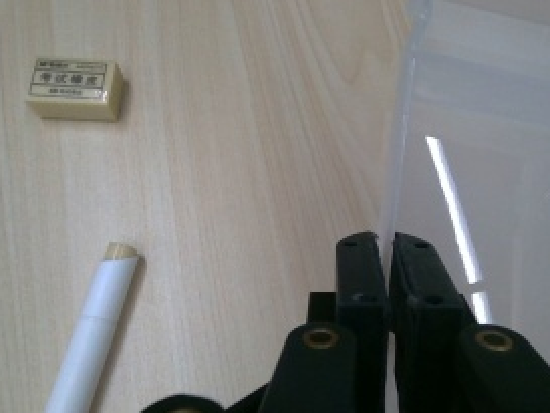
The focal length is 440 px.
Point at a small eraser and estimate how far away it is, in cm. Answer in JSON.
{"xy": [75, 85], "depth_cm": 17.8}
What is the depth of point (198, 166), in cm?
18.8
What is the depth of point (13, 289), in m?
0.162
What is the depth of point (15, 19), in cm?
19.9
